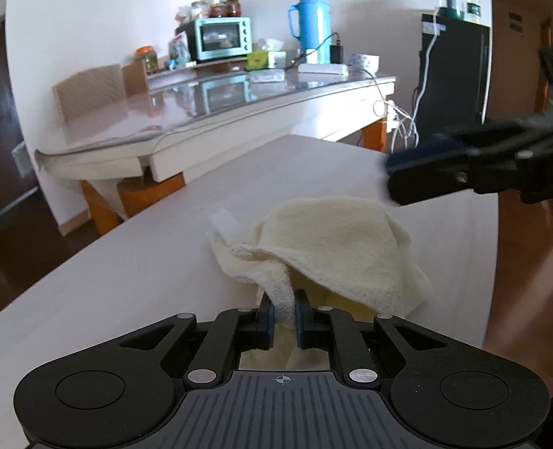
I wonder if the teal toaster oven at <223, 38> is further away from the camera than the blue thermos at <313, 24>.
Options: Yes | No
Yes
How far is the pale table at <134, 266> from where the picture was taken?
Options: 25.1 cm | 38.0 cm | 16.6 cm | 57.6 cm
25.1 cm
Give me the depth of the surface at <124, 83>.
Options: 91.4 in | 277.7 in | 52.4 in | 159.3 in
52.4 in
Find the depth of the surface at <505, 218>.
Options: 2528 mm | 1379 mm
1379 mm
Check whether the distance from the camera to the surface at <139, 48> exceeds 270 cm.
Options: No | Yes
No
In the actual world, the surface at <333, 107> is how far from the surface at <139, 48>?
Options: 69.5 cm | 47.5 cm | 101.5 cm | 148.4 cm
148.4 cm
